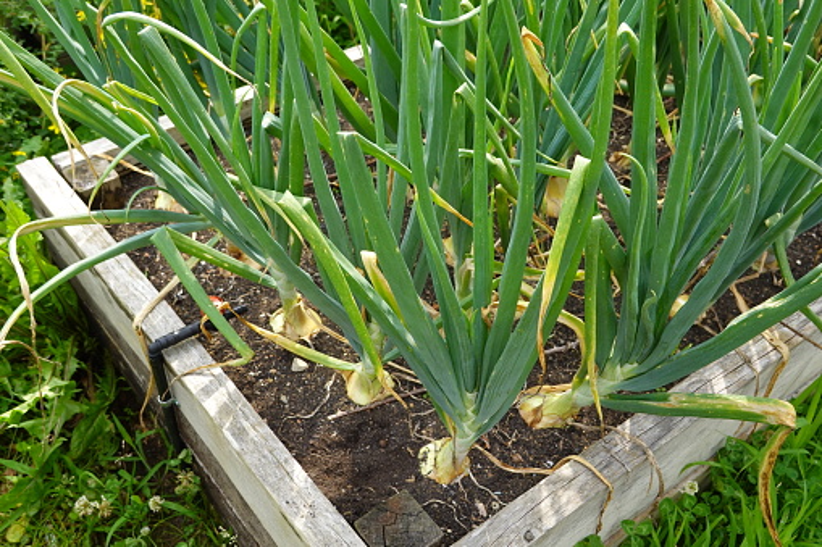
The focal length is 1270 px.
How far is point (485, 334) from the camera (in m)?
2.35
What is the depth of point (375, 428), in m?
2.69
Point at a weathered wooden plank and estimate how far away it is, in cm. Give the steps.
Position in the image: (110, 149)
Edges: (62, 171), (359, 52)
Apparent span = √((359 - 62)² + (171 - 52)²) = 320 px
Actual span ≈ 80.0 cm
Distance from the camera = focal length × actual span / apparent span = 1270 × 80.0 / 320 = 317.5 cm
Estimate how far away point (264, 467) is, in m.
2.52
